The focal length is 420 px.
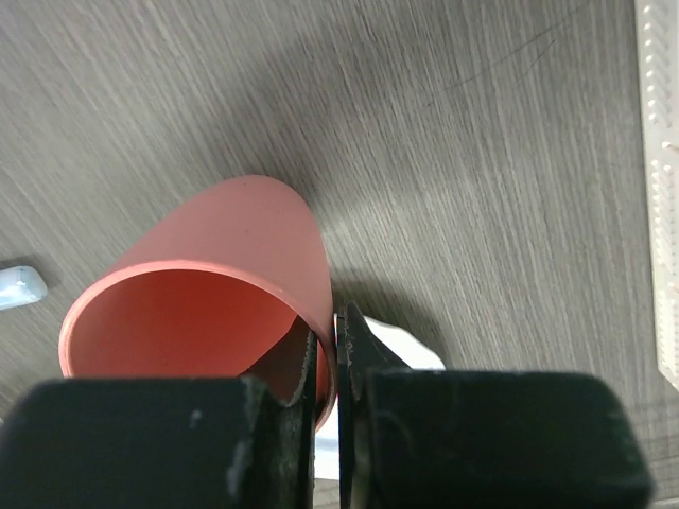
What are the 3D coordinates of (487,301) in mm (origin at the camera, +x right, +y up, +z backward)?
(88, -27, -248)

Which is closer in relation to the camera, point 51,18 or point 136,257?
point 136,257

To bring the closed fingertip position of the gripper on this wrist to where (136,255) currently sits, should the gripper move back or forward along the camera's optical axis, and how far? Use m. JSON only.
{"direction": "back", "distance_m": 0.041}

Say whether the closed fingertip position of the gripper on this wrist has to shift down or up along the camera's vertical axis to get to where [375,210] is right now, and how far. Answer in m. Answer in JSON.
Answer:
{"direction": "up", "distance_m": 0.043}

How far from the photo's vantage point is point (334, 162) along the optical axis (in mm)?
210

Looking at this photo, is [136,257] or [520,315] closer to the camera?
[136,257]

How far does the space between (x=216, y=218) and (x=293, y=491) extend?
0.277ft

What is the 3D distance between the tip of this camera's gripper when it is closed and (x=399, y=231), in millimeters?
92

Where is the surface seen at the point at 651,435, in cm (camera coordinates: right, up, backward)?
(22.7, -13.0, -30.0)

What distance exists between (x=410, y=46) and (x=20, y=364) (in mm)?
324

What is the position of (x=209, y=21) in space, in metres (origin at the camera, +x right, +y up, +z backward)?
(-0.058, 0.103, -0.181)

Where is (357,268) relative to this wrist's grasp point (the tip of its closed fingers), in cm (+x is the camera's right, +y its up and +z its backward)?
(1.3, 1.1, -9.0)

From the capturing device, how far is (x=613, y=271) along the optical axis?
23.5 centimetres

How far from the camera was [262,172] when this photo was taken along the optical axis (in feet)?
0.702

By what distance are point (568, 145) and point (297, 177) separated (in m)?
0.134

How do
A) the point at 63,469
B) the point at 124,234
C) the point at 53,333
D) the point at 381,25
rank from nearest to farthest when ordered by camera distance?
the point at 63,469, the point at 381,25, the point at 124,234, the point at 53,333

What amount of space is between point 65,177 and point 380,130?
0.550 feet

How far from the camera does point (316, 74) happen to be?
0.190 m

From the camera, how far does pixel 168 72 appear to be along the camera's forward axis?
7.55 inches

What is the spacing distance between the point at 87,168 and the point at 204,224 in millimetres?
137

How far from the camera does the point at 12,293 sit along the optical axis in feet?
0.792

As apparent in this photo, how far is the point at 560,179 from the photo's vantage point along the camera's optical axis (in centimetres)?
21.0

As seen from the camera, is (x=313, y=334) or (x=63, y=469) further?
(x=313, y=334)

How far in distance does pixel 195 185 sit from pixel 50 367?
0.187 m

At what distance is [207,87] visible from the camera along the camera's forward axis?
19.5 cm

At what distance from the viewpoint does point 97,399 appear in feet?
0.107

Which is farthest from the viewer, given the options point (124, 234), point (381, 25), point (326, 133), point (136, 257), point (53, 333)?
point (53, 333)
